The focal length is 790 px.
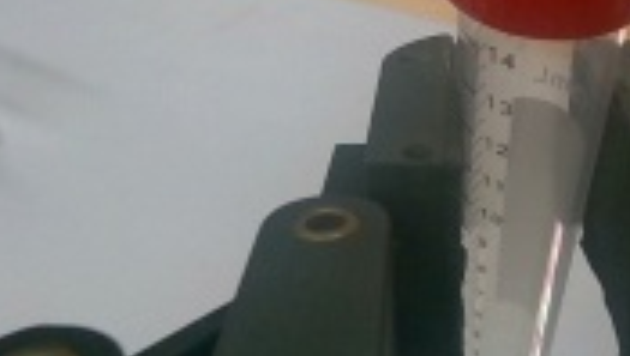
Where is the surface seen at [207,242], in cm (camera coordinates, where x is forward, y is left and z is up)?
(32.8, 4.1, -2.5)

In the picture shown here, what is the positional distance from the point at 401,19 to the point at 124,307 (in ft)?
0.676

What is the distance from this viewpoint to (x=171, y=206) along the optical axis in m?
0.345

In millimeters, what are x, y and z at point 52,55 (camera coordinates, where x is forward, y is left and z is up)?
(437, 134, 65)

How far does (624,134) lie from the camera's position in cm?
8.0

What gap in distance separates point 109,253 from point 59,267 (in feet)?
0.062

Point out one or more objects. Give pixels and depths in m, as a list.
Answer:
- red-capped tube (549, 102): 0.074 m

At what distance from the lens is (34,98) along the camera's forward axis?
0.412 metres

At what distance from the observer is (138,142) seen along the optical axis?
378 mm

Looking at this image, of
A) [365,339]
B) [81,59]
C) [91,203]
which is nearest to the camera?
[365,339]

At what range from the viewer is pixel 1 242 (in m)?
0.345

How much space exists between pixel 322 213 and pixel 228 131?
0.302 m

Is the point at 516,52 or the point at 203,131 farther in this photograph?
the point at 203,131

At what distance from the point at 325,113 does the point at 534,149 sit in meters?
0.297

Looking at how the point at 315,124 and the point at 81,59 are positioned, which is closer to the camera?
the point at 315,124

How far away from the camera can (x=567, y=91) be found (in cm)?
7.2

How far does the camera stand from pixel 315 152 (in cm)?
35.5

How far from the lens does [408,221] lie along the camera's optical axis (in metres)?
0.079
